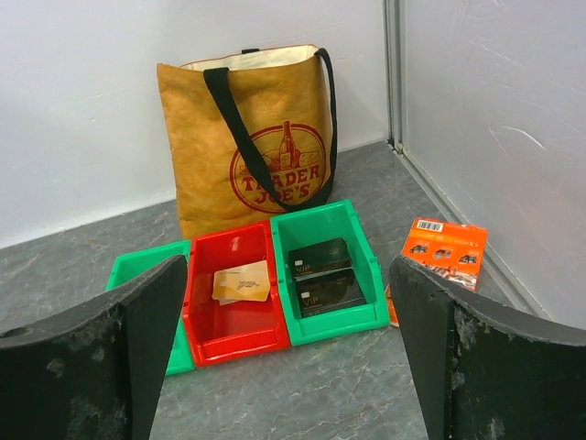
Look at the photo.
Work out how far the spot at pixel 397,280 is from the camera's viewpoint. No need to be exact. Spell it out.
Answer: one hundred thirty-nine millimetres
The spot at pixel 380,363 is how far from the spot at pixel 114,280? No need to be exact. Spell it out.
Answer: three hundred seventy-five millimetres
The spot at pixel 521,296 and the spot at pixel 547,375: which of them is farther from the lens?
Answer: the spot at pixel 521,296
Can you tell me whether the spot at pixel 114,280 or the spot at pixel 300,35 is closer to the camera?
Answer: the spot at pixel 114,280
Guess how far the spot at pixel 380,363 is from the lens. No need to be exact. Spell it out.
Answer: four hundred sixteen millimetres
